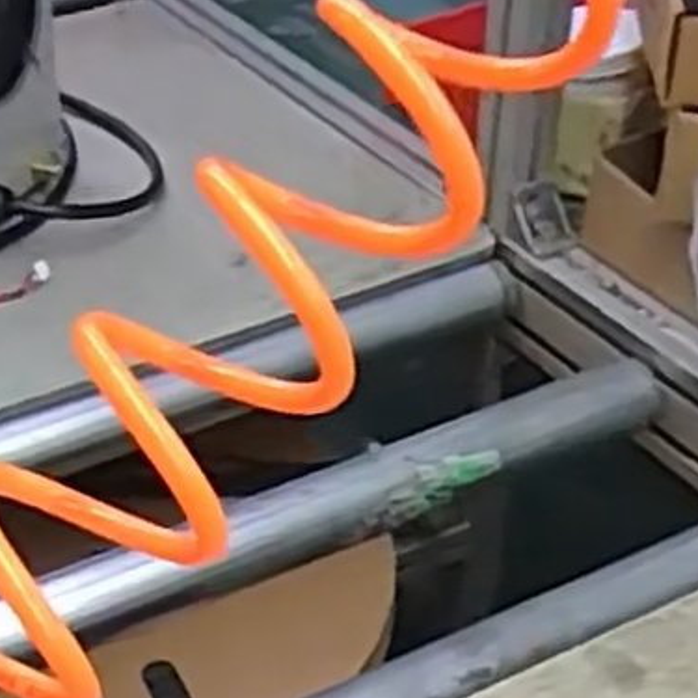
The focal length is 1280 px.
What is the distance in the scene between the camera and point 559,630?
665 mm

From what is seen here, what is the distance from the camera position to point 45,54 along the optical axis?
3.190 feet

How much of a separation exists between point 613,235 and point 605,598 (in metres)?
0.30

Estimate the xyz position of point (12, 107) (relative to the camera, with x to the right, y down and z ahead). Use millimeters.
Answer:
(-245, -175, 936)

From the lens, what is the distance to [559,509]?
43.40 inches

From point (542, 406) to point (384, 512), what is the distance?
132 millimetres

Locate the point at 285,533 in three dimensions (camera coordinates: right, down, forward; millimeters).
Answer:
(-36, 107, 739)

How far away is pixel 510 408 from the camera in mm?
813

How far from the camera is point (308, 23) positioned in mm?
1285

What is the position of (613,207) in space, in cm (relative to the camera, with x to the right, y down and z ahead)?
(17.4, -9.2, 90.3)

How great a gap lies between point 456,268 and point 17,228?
1.044 feet

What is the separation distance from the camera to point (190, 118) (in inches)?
42.75

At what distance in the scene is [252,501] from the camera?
0.73m

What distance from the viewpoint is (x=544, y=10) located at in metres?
0.93

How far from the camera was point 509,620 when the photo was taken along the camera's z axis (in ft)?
2.20
